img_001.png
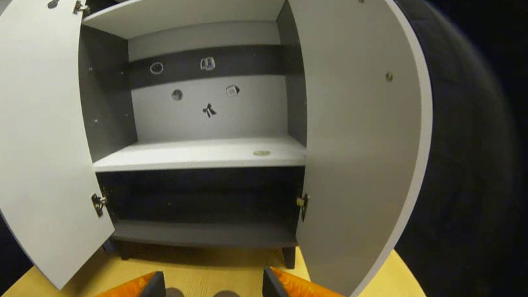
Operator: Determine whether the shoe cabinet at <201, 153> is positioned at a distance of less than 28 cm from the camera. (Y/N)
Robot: N
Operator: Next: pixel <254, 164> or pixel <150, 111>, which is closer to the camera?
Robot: pixel <254, 164>
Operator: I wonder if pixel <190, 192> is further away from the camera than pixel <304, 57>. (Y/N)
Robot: Y
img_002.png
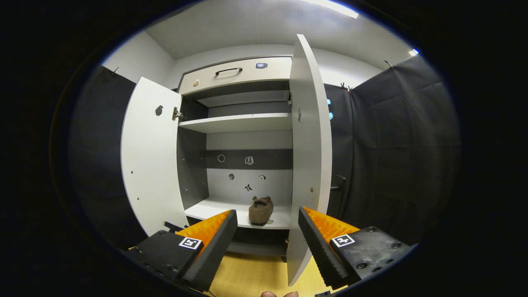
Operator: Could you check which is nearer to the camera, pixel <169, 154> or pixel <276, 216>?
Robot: pixel <169, 154>
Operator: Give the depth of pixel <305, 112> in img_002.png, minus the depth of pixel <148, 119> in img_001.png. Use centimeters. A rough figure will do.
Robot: -38
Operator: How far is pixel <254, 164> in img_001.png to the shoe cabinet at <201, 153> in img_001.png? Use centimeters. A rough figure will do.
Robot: 12
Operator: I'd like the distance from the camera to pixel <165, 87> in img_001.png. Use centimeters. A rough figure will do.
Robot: 59
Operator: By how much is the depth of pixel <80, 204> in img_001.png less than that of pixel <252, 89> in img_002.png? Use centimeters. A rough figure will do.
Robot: 21
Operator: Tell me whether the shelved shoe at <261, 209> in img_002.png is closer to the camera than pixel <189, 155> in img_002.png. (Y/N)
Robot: Y
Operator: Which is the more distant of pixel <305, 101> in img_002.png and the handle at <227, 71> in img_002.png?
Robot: handle at <227, 71> in img_002.png
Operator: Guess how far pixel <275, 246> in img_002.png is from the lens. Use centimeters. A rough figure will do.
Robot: 47
